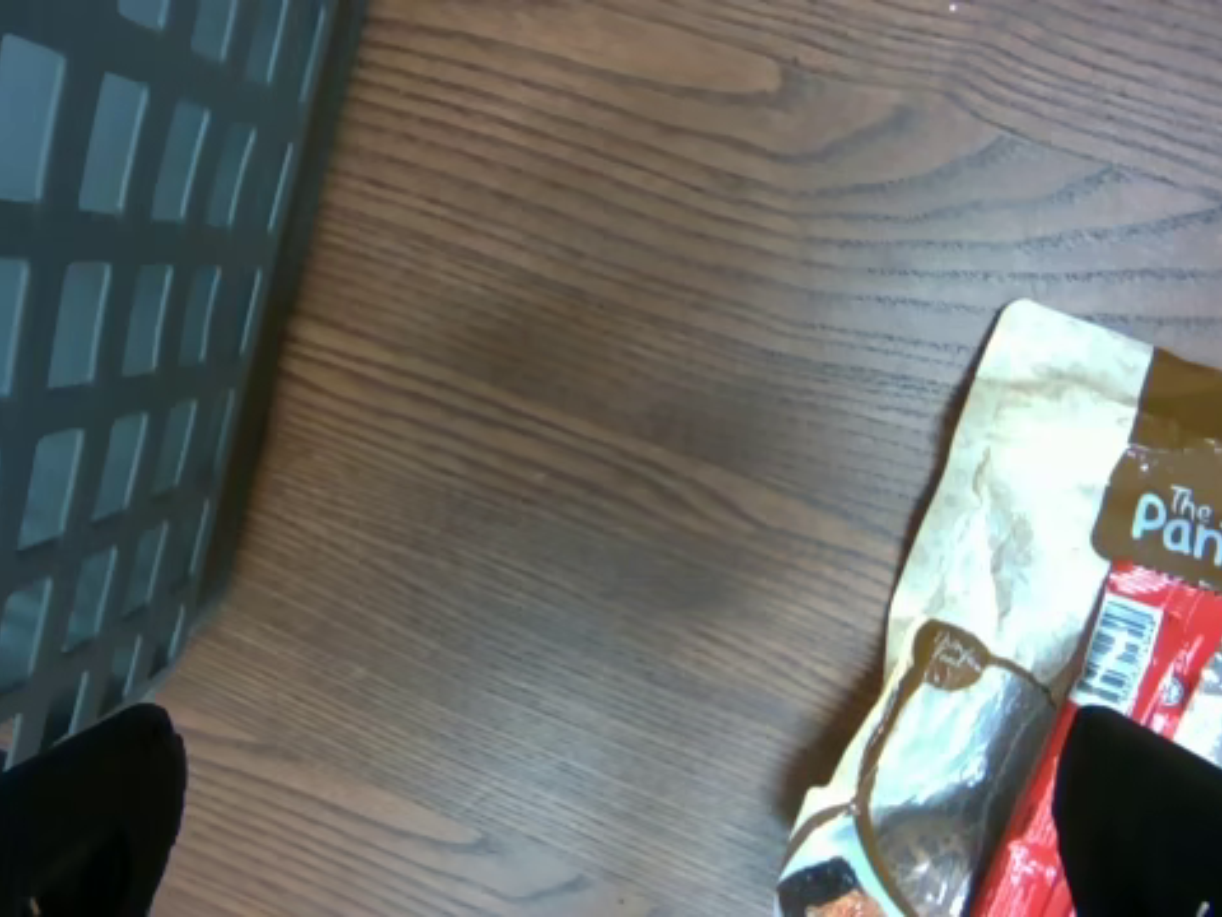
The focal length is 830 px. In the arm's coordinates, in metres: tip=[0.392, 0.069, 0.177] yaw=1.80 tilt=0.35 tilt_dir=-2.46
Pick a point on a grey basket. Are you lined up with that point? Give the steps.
Grey basket: pixel (52, 149)
Going straight down, the gripper lands at: (688, 483)
Offset right in the image ≈ -0.101 m
Offset up in the image ≈ 0.079 m
Image right, in the arm's axes = (cos(yaw), sin(yaw)) = (cos(1.80), sin(1.80)) = (-0.227, 0.974)
Image up, in the arm's axes = (-sin(yaw), cos(yaw)) = (-0.974, -0.227)
Move = offset right × image right + offset up × image up = -0.101 × (-0.227, 0.974) + 0.079 × (-0.974, -0.227) = (-0.054, -0.116) m
Target = tip + move = (0.392, 0.069) + (-0.054, -0.116) = (0.338, -0.047) m
Distance to move = √((-0.054)² + (-0.116)²) = 0.128 m
Lined up (within 0.02 m)? 0.128 ≥ 0.02, so no
